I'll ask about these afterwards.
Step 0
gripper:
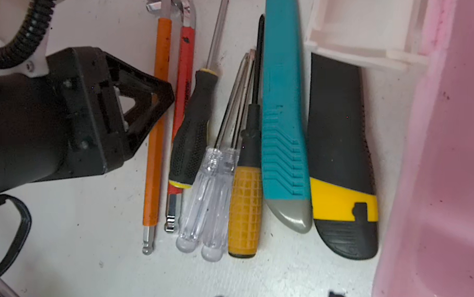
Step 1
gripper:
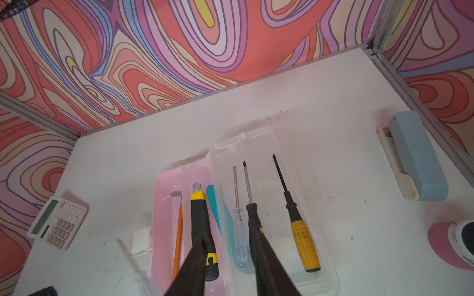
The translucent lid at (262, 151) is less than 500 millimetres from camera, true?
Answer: Yep
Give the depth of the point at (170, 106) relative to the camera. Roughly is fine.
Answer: ~660 millimetres
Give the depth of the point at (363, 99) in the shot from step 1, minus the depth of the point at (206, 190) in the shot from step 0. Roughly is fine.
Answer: 149 millimetres
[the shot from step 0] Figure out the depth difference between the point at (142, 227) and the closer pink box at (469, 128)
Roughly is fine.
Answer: ~126 millimetres
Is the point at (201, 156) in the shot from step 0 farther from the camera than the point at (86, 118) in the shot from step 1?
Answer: Nope
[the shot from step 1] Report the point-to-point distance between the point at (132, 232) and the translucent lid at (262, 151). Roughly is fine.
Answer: ~323 millimetres
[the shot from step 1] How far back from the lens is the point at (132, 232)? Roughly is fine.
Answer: ~363 millimetres
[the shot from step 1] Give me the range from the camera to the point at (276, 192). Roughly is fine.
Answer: ~268 millimetres
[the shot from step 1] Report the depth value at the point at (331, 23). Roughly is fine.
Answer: ~467 millimetres
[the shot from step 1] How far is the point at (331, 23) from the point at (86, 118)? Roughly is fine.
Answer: ~943 millimetres
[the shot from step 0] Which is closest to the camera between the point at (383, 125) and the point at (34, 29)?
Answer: The point at (34, 29)
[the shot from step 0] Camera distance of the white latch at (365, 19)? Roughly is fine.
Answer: ~148 millimetres
